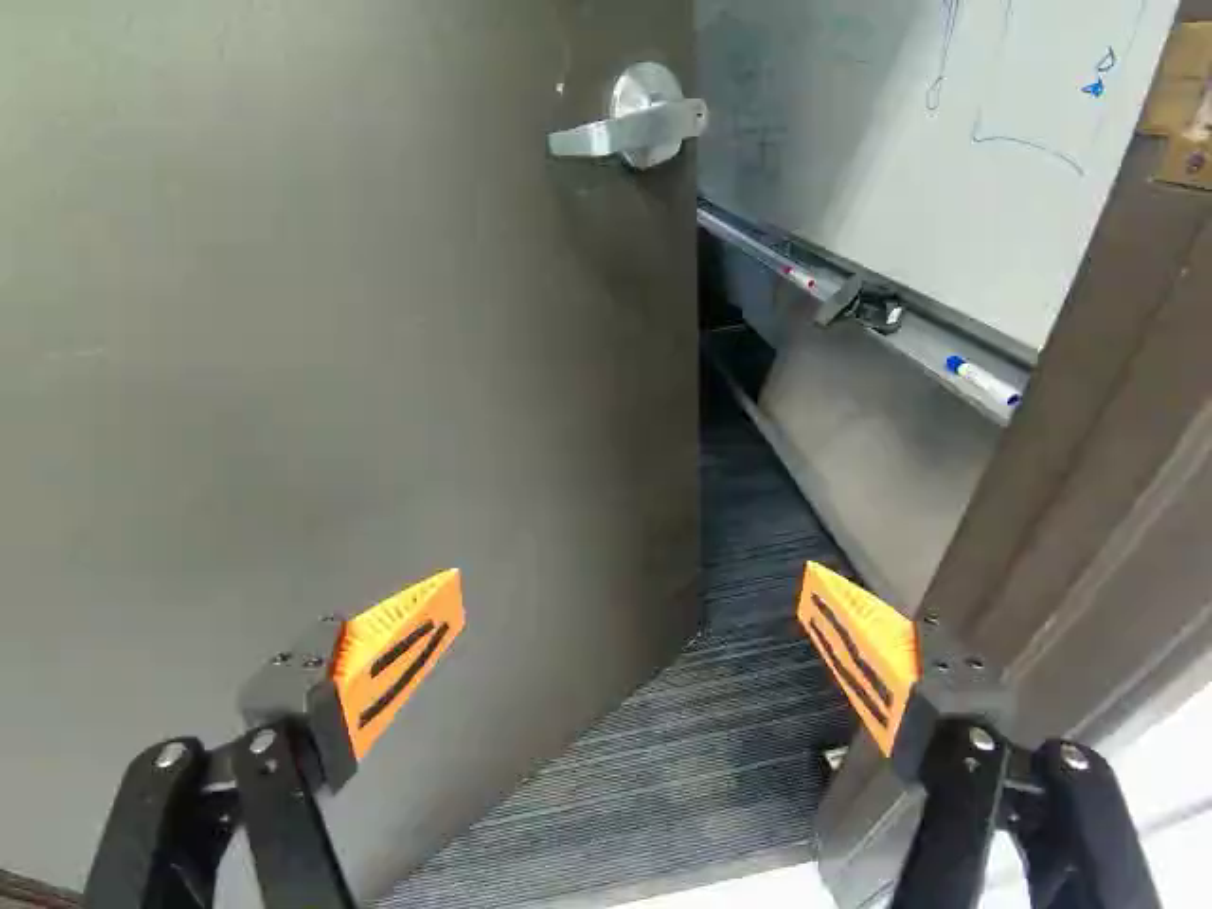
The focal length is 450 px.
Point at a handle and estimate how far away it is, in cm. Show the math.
Position in the image: (646, 118)
Opposite edges: (608, 106), (660, 164)
Apparent span = √((660 - 608)² + (164 - 106)²) = 78 px
Physical span ≈ 7.3 cm
Depth = focal length · physical span / apparent span = 450 · 7.3 / 78 = 42.1 cm
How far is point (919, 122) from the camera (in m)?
0.669
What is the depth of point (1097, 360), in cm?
21.7
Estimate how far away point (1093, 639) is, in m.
0.243
